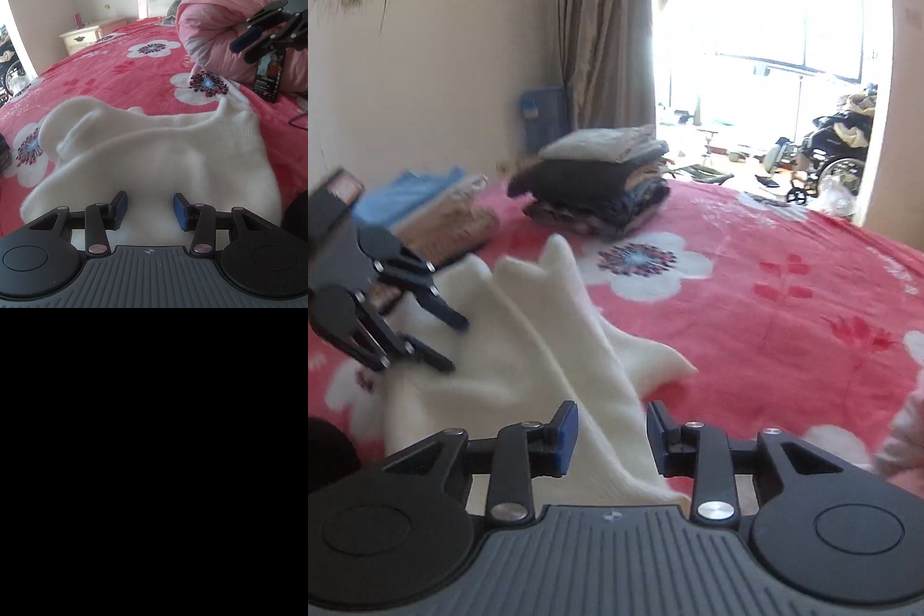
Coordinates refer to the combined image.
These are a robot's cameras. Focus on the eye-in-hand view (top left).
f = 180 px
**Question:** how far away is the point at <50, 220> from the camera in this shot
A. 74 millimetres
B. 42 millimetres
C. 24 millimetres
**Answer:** A. 74 millimetres

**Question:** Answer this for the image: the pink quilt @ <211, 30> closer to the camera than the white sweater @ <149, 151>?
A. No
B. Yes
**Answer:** A. No

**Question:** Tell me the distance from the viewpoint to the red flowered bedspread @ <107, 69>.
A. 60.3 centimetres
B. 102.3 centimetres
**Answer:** A. 60.3 centimetres

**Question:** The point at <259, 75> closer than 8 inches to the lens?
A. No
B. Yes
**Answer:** A. No

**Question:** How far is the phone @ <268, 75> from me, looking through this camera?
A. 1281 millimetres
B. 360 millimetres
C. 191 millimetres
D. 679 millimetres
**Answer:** B. 360 millimetres

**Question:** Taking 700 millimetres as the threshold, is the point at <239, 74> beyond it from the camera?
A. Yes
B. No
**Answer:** B. No

